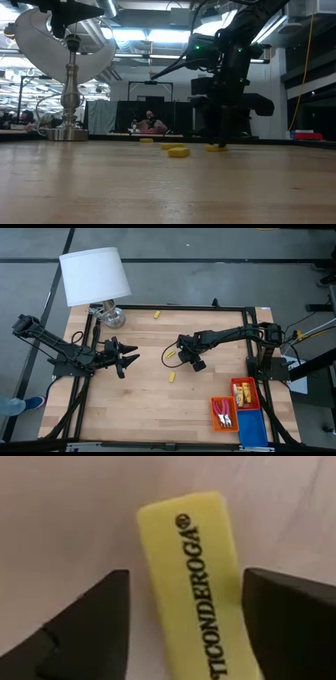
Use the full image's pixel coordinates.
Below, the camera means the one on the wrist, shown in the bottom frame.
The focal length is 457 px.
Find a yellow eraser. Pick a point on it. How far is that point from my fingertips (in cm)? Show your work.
Where the fingertips would meet: at (193, 590), depth ≈ 10.9 cm
Yellow eraser: at (195, 595), depth ≈ 10.7 cm
Ahead = object depth - fingertip depth = 10.7 - 10.9 = -0.2 cm
Right of the fingertips ≈ 0.0 cm
Down from the fingertips ≈ 0.1 cm
Straight-line distance = sqrt(ahead^2 + right^2 + down^2) = sqrt((-0.2)^2 + 0.0^2 + 0.1^2) = 0.2 cm
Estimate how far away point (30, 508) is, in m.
0.108
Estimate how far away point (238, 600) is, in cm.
10.8
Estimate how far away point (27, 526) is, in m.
0.109
